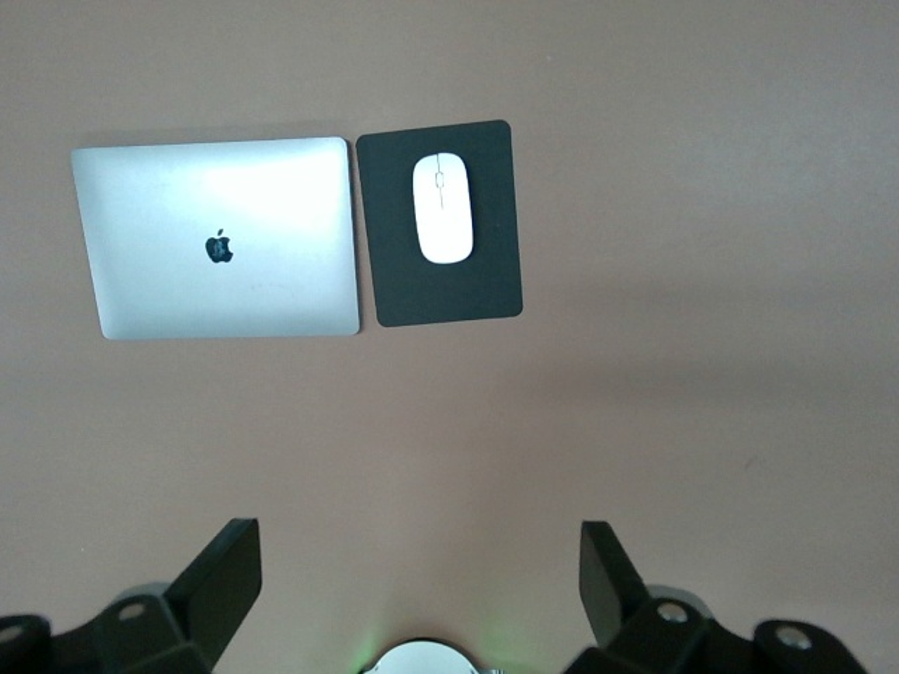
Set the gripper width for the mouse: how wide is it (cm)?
Maybe 5.9cm.
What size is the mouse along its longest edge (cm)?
About 11.3cm, I think.
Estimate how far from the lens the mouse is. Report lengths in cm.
57.7cm.
